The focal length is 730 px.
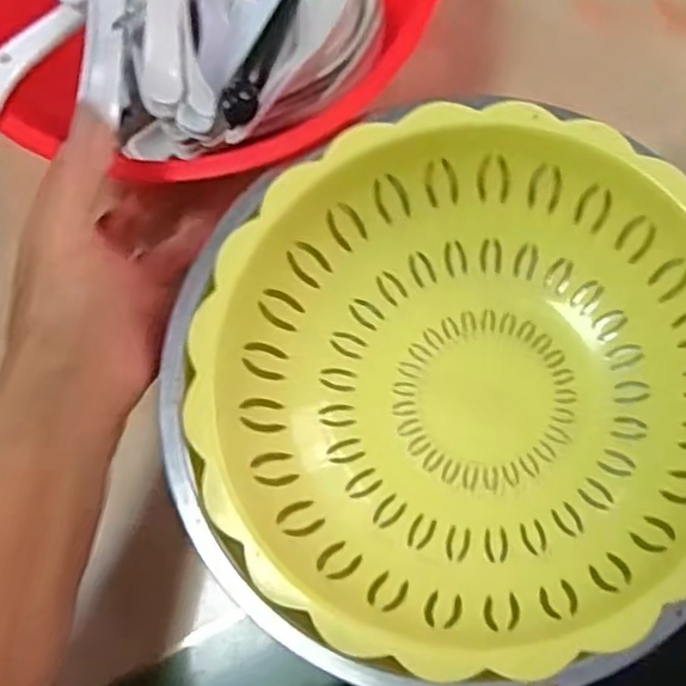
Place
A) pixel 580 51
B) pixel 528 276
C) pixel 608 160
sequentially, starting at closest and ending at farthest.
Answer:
pixel 608 160 < pixel 528 276 < pixel 580 51

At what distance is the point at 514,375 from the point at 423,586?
116 mm

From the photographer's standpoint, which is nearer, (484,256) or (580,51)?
(484,256)

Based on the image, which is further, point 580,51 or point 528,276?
point 580,51

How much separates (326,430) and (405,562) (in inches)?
3.05

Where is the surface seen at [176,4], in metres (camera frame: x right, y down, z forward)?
(-0.069, -0.153, 0.374)

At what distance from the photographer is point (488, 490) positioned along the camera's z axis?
361mm

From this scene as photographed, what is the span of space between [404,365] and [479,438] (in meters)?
0.055

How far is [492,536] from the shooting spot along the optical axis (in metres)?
0.349

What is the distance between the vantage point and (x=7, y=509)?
1.006 ft

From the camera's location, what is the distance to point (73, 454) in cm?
31.9

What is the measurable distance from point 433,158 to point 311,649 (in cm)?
22.9

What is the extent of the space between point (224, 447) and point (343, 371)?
8.2 centimetres

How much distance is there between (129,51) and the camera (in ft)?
1.251

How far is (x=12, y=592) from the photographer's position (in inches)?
12.10

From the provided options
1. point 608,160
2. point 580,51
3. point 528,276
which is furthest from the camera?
point 580,51

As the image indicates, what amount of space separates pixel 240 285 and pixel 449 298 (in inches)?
4.30

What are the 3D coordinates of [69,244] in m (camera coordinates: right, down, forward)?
(-0.101, -0.036, 0.321)

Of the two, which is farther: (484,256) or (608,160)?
(484,256)

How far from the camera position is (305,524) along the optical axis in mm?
344

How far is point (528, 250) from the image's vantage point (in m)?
0.378

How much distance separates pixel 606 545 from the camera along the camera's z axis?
321mm

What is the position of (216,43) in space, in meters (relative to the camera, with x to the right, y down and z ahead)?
(-0.054, -0.144, 0.392)
